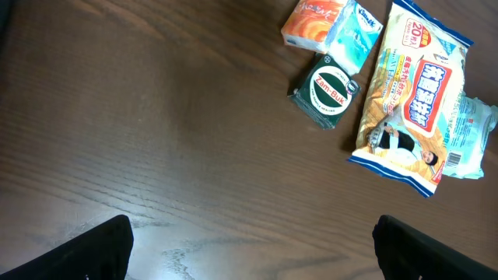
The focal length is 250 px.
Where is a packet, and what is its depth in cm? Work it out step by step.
Position in the image: (414, 96)
Edges: (370, 85), (453, 108)
Span in pixels = sqrt((453 - 370)**2 + (108 - 85)**2) = 86 px
Physical span ~ 10.2 cm
Distance = focal length * physical span / span in pixels = 250 * 10.2 / 86 = 29.7 cm
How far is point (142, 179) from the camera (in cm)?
25.4
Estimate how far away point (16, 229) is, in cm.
22.6
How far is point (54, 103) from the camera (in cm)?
23.4
